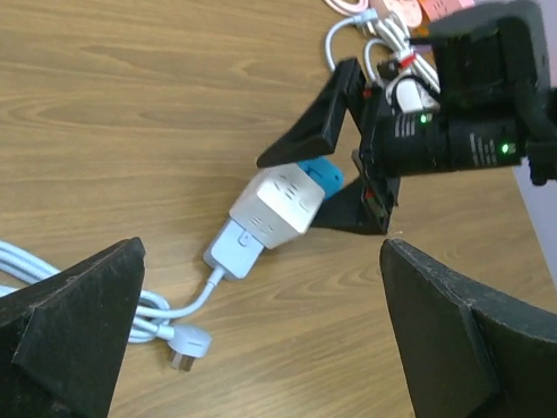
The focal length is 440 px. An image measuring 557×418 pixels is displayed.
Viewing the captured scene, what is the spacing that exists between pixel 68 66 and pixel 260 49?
244mm

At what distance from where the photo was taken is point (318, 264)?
20.44 inches

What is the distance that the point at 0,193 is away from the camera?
1.195 feet

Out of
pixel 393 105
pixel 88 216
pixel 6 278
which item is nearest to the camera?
pixel 6 278

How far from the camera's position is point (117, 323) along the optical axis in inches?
5.00

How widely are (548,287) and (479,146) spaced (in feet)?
1.90

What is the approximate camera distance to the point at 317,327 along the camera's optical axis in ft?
1.61

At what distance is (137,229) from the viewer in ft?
1.37

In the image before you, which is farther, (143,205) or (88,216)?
(143,205)

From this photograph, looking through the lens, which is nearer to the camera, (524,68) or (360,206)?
(524,68)

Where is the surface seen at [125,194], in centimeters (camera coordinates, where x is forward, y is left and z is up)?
(42.1, 14.6, 1.4)

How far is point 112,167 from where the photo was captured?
423 millimetres

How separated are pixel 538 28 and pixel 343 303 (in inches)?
13.46

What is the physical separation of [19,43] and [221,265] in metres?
0.28

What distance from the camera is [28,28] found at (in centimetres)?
41.8

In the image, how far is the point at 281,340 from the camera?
46.4 centimetres

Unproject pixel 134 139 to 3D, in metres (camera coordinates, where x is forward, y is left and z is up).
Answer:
(0.443, 0.145, 0.069)
